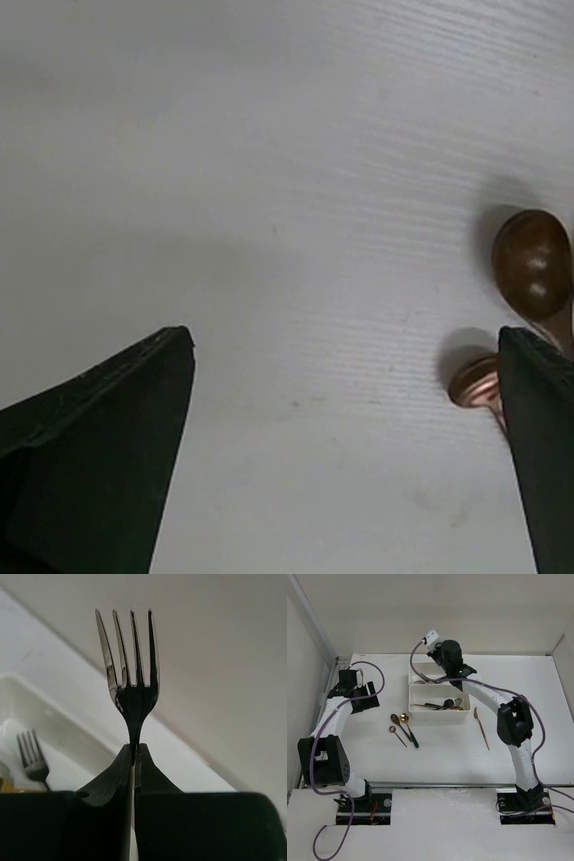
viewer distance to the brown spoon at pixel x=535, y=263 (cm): 23.7
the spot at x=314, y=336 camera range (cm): 26.0
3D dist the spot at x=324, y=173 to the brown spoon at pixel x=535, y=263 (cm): 8.3
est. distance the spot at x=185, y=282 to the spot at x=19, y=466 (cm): 16.8
